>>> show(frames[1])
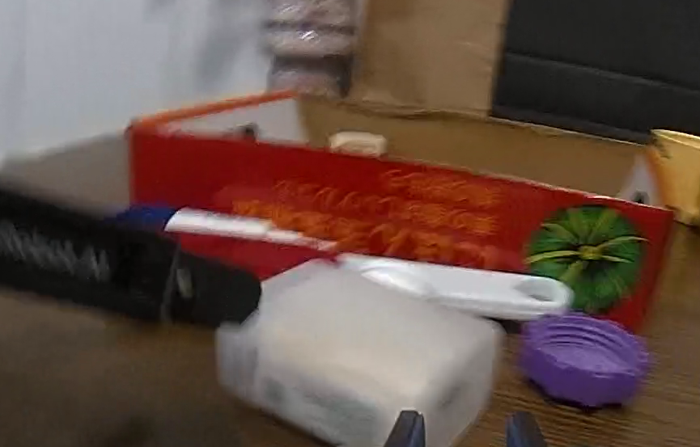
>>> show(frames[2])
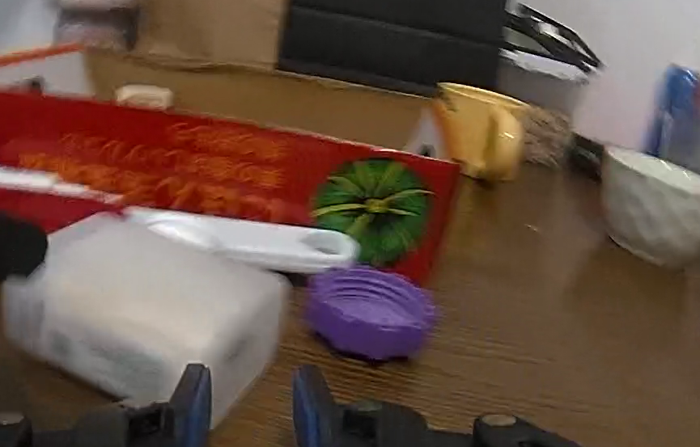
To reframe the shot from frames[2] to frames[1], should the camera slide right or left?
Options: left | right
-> left
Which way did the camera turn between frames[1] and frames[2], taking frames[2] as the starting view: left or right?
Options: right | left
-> left
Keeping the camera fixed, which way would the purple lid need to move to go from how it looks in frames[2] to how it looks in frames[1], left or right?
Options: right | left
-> right
